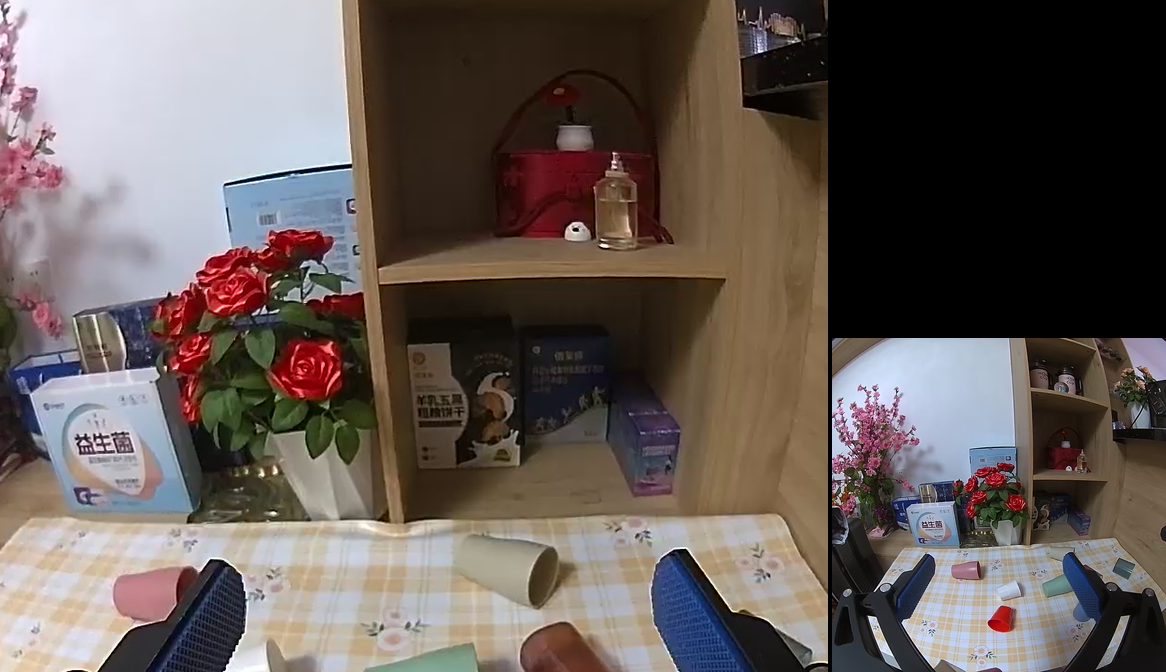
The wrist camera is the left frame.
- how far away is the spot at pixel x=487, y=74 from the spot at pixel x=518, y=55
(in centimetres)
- 6.0 centimetres.
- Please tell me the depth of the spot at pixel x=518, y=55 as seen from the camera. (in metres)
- 0.858 metres.
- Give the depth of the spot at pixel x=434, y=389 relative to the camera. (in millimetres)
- 894 millimetres.
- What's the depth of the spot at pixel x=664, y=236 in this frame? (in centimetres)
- 74.5 centimetres.
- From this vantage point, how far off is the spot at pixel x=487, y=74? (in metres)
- 0.874 metres.
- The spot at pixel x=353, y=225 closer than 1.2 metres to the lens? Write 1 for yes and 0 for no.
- 1
